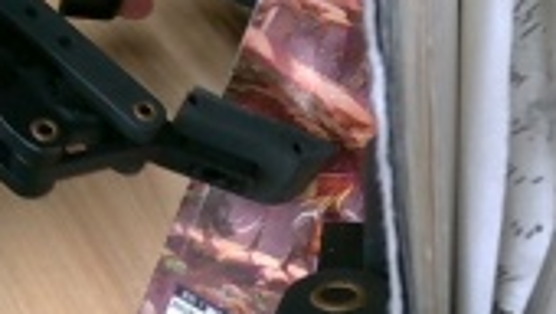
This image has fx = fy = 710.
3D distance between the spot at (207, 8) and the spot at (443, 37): 20.9 centimeters
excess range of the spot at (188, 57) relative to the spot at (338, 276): 18.4 centimeters
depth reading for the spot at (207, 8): 26.3 centimeters
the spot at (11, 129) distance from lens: 15.2 centimeters
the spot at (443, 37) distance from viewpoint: 6.2 centimeters
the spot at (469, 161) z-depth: 6.5 centimeters
